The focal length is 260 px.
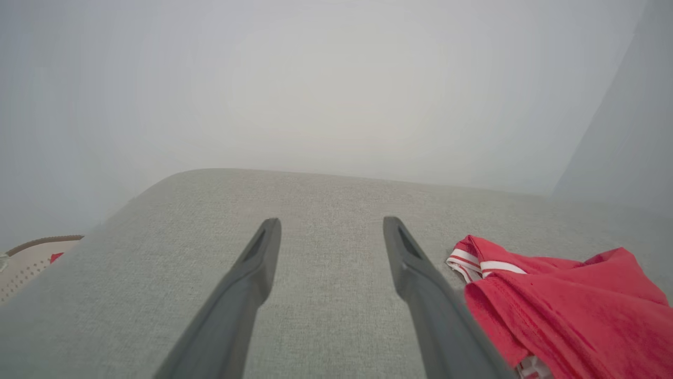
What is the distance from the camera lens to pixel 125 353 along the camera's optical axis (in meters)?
0.189

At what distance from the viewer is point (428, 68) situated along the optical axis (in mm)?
576

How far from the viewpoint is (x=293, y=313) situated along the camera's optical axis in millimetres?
220

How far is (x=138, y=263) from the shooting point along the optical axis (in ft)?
0.868

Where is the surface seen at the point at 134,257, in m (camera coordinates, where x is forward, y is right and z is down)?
(0.273, -0.218, 0.082)

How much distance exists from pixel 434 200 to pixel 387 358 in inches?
8.74

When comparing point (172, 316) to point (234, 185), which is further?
point (234, 185)

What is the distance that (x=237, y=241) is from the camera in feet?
0.948

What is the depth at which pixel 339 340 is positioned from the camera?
0.669ft

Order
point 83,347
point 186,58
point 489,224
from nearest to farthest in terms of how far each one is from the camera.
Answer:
point 83,347 → point 489,224 → point 186,58

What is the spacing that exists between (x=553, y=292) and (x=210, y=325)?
23.9 centimetres

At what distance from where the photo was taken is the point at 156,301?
0.742 feet

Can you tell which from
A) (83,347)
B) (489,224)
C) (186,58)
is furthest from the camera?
(186,58)

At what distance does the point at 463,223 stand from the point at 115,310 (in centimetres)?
37.2

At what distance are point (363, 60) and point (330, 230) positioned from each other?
16.69 inches

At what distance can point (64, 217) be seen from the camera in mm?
708

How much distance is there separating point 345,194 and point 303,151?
0.322 metres

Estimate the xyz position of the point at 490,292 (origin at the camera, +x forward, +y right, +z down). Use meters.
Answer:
(0.187, 0.115, 0.082)

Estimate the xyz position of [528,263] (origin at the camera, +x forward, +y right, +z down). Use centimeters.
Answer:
(24.6, 18.9, 8.0)

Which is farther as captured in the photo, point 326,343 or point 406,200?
point 406,200

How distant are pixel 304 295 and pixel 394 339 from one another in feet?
0.279

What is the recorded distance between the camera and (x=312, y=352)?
0.196m

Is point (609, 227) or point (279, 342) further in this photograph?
point (609, 227)
